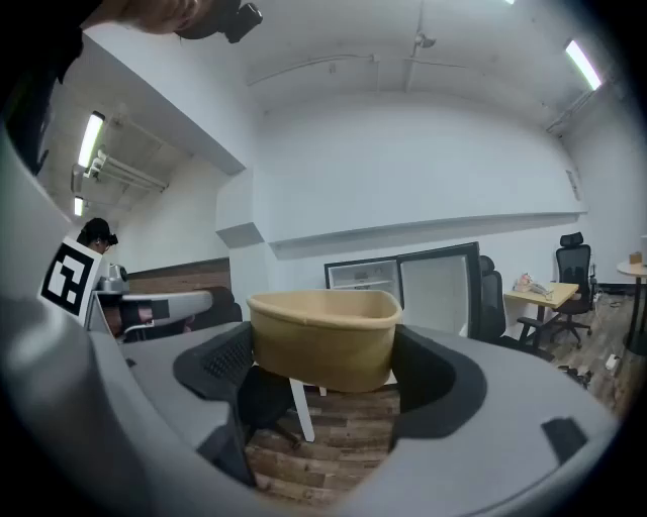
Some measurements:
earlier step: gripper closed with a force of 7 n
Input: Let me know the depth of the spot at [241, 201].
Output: approximately 110.3 cm
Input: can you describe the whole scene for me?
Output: a gripper with dark fingers is around a tan, tub-like object in a white-walled room with a wood-look floor. behind it there are dark-framed panels, black office chairs and a small light wood table with some things on it. bright ceiling lights are on, and part of a person shows at the left.
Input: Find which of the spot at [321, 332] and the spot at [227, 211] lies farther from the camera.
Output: the spot at [227, 211]
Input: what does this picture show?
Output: a wide fisheye view of a gripper at a tan tub-like object in an office-like room with white walls and black chairs.
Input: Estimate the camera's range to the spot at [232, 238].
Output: approximately 118.8 cm
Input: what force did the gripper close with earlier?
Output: 7 n
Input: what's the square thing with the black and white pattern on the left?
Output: a printed fiducial marker
